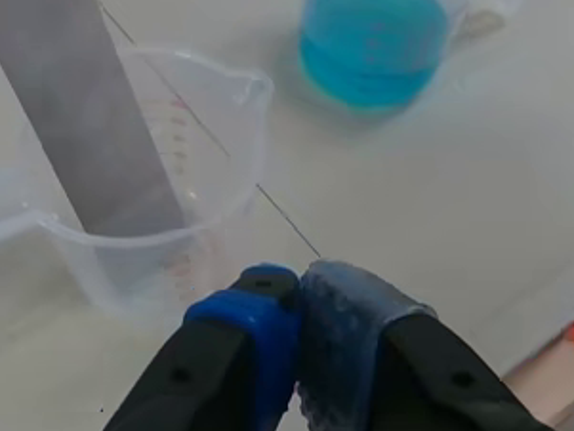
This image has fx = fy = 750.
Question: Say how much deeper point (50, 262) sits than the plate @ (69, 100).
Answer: 45 mm

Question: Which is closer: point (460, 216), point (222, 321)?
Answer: point (222, 321)

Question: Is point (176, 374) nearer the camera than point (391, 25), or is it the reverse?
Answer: point (176, 374)

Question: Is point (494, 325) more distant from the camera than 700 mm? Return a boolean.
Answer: false

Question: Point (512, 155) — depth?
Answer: 396 mm

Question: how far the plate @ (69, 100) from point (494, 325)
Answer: 205 mm

